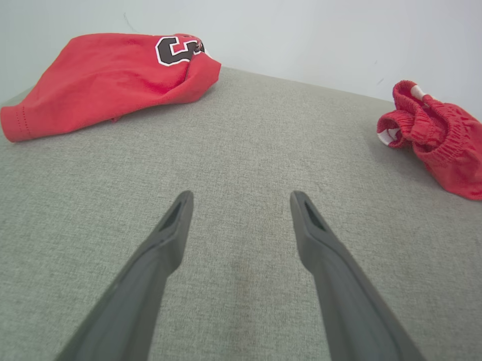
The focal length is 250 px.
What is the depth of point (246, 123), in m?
0.257
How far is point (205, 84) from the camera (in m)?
0.277
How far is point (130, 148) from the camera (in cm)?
20.9
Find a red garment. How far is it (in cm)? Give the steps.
Pixel: (115, 74)
Edges: (27, 95), (204, 52)
Span in the image = √((204 − 27)² + (95 − 52)²) = 182 px
Actual span ≈ 18.5 cm
Distance from the camera = focal length × actual span ÷ span in the image = 250 × 18.5 ÷ 182 = 25.4 cm
